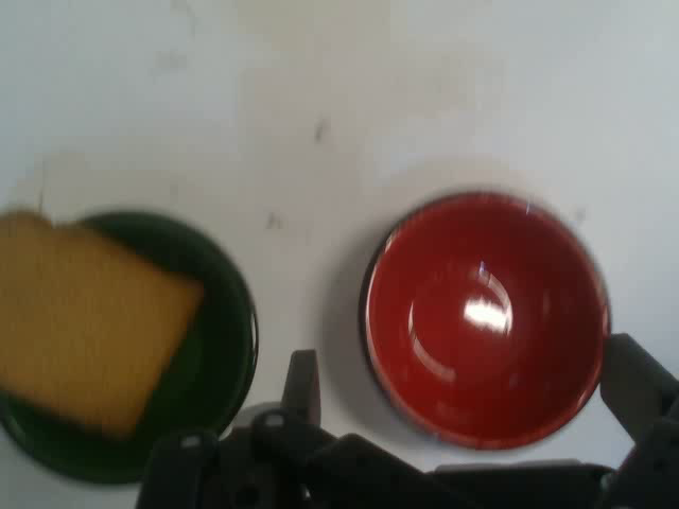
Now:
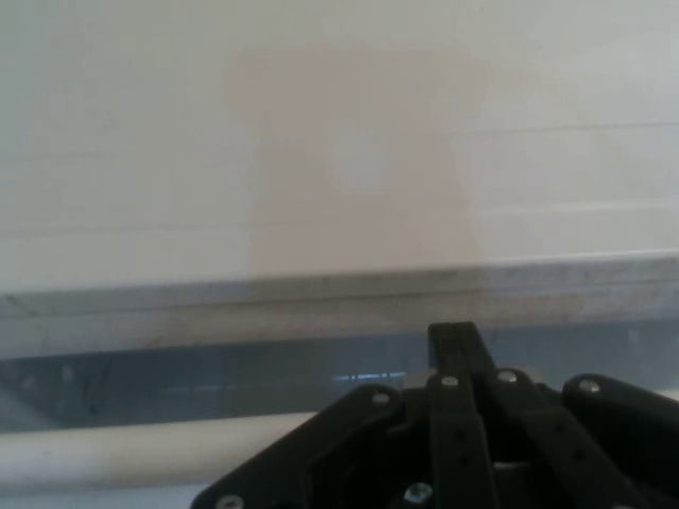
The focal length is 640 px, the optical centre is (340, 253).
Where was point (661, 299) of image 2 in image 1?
out of view
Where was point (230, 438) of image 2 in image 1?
out of view
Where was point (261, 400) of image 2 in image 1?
out of view
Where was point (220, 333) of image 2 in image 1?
out of view
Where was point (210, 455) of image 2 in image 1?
out of view
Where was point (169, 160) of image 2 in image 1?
out of view
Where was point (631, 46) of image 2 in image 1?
out of view
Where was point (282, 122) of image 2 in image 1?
out of view
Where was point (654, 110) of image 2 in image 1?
out of view
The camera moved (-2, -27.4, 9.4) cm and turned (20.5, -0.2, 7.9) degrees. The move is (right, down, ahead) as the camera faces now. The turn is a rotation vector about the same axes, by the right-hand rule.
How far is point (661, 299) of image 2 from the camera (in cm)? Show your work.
Match in image 1: out of view, so can't triangulate
Depth ≈ 22.9 cm
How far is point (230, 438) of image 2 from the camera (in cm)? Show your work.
Match in image 1: out of view, so can't triangulate
Depth ≈ 18.9 cm
